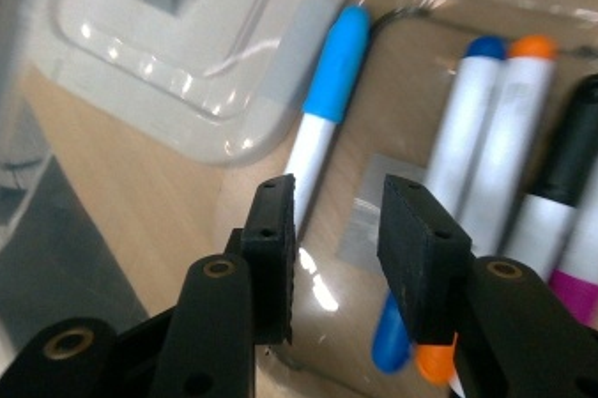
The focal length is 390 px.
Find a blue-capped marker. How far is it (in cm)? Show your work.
Pixel: (340, 61)
Edges: (304, 111), (338, 123)
Apparent size = sqrt((338 - 304)**2 + (123 - 111)**2) = 36 px
True size ~ 1.5 cm
Depth = focal length * true size / apparent size = 390 * 1.5 / 36 = 16.2 cm
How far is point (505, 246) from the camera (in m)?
0.147
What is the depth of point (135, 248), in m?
0.210
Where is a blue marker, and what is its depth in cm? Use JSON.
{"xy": [478, 71], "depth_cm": 14.3}
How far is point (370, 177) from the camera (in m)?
0.172
